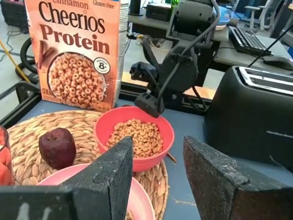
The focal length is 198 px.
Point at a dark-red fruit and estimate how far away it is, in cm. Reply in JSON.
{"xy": [57, 147], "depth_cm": 32.4}
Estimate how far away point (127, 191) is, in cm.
8.8
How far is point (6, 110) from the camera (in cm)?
173.5
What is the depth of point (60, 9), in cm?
39.5
